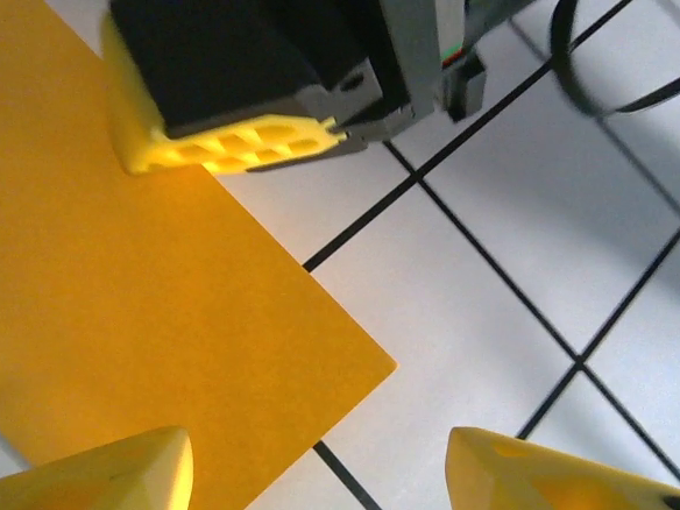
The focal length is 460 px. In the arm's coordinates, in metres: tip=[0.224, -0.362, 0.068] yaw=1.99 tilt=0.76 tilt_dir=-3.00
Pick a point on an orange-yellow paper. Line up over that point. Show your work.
Orange-yellow paper: pixel (118, 305)
Where the gripper would land: (283, 438)
Error right in the picture ≈ -0.048 m
Error up in the picture ≈ 0.037 m
Picture right, in the arm's axes = (cos(yaw), sin(yaw)) = (cos(1.99), sin(1.99)) = (-0.407, 0.913)
Picture up, in the arm's axes = (-sin(yaw), cos(yaw)) = (-0.913, -0.407)
Move = error right × picture right + error up × picture up = -0.048 × (-0.407, 0.913) + 0.037 × (-0.913, -0.407) = (-0.014, -0.059) m
Target = tip + move = (0.224, -0.362) + (-0.014, -0.059) = (0.210, -0.421) m
Length of the move = √((-0.014)² + (-0.059)²) = 0.061 m
Lined up before moving (within 0.02 m)? 0.061 ≥ 0.02, so no
